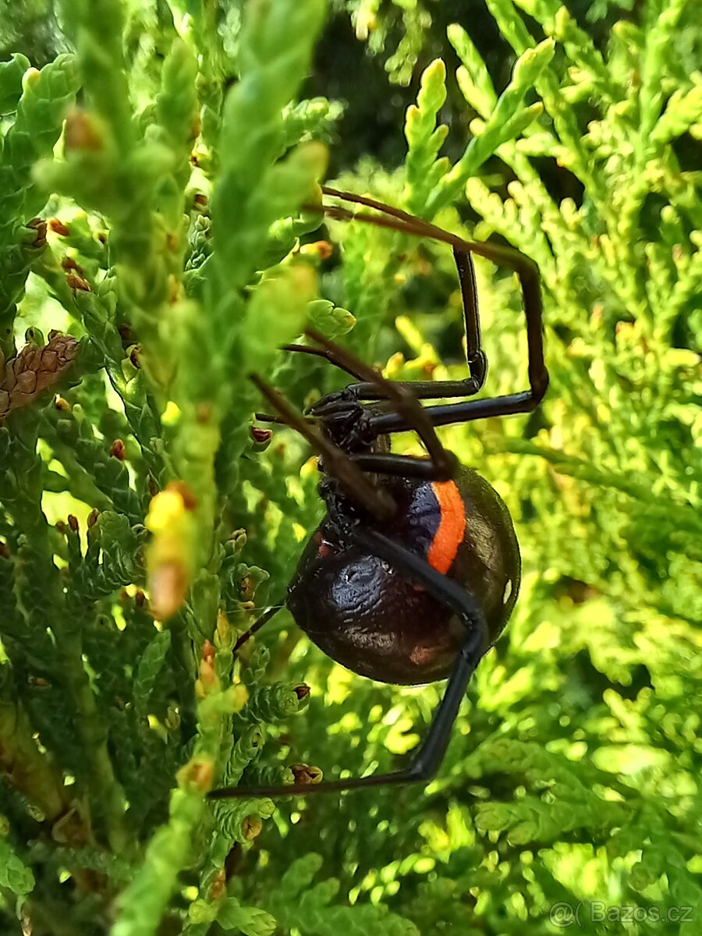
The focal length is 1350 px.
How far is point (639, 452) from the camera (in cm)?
9.3
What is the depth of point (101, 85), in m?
0.050
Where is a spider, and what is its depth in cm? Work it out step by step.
Location: (405, 515)
Opposite edges: (377, 781), (434, 225)
Size in the image = sqrt((434 - 377)^2 + (781 - 225)^2) = 559 px
Actual size: about 2.9 cm
Depth = focal length * actual size / size in the image = 1350 * 2.9 / 559 = 7.0 cm
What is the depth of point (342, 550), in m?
0.070
